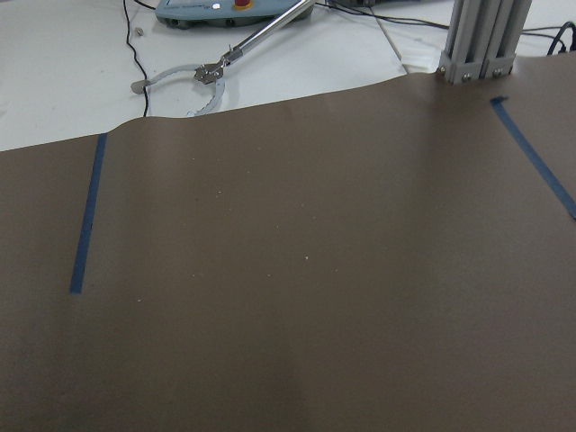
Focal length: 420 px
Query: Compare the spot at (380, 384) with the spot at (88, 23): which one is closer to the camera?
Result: The spot at (380, 384).
